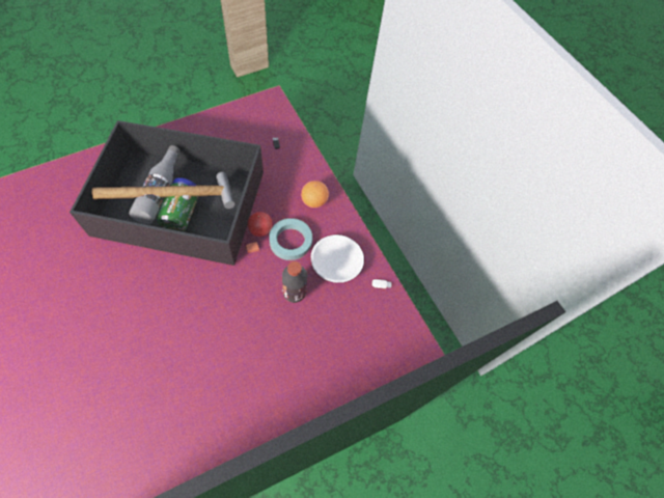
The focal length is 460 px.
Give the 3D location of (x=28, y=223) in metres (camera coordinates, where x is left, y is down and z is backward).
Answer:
(0.813, -0.068, -1.178)

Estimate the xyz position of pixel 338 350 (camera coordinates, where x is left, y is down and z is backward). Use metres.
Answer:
(-0.013, 0.236, -1.086)

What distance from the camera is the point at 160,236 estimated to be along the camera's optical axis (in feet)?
3.576

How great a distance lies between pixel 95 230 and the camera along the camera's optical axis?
113.3 centimetres

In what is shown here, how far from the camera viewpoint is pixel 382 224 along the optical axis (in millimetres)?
2062

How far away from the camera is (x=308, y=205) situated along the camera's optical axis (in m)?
1.240

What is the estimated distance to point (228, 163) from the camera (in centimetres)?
128.3

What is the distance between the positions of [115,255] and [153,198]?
0.610 feet

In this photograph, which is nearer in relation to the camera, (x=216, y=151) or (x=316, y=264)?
(x=316, y=264)

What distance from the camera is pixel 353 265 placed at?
1.183 meters

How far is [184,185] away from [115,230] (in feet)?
0.673

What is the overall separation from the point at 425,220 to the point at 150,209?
3.237 feet

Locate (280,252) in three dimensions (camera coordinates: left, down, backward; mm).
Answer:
(132, 9, -1166)

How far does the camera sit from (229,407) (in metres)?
1.007

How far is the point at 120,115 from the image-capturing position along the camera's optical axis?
225.2 cm

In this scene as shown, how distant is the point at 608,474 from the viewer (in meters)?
1.662

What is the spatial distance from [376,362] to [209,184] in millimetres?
656

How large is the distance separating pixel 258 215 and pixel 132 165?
42.8 centimetres

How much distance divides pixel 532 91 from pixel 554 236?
13.54 inches
